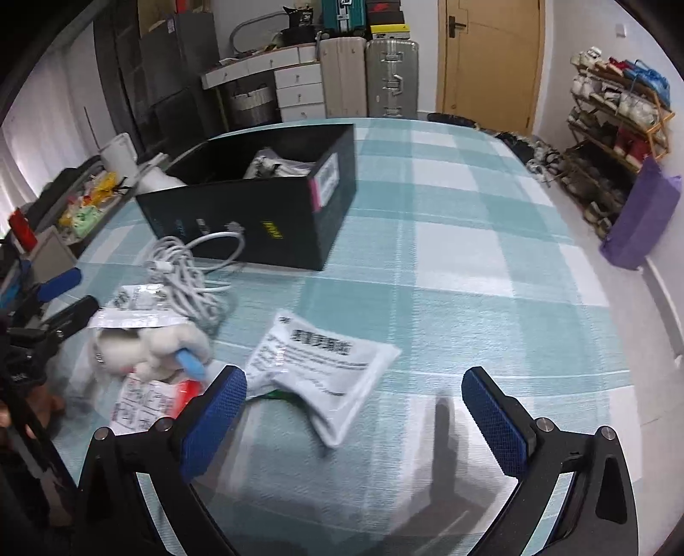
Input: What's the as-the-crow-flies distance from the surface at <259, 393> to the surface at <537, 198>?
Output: 35.2 centimetres
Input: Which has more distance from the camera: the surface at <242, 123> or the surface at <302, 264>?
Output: The surface at <242, 123>
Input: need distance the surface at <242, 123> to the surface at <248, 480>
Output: 227.8 centimetres
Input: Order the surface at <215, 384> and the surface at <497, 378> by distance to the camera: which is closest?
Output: The surface at <215, 384>
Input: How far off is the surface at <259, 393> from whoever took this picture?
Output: 12.8 centimetres
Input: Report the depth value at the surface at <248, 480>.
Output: 10.2 centimetres
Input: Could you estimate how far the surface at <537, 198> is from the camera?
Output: 25.2 centimetres
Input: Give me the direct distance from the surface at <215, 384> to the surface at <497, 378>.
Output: 14.4 centimetres
